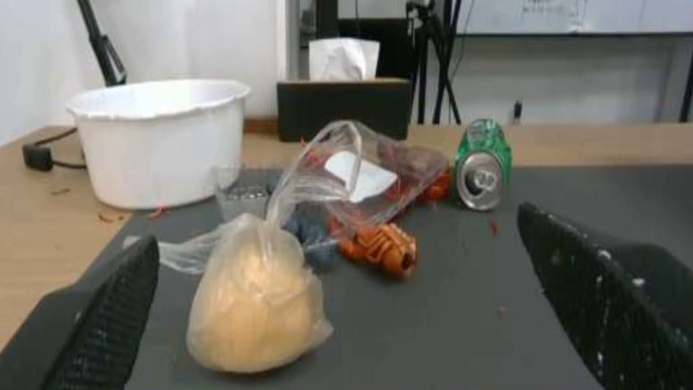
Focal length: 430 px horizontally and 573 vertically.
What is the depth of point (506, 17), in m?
2.427
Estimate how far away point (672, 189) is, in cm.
54.2
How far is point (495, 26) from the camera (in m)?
2.443
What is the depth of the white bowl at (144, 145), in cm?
49.8
